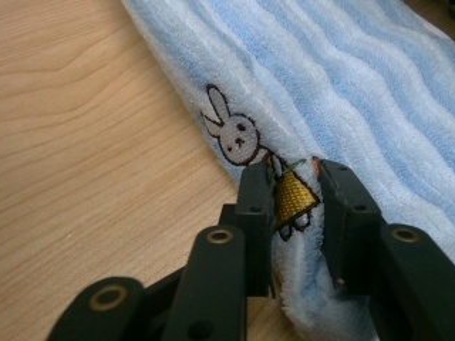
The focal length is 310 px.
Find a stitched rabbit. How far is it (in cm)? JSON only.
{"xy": [233, 134], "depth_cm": 9.8}
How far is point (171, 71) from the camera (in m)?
0.11
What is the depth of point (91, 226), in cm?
10.6
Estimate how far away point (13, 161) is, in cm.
11.4
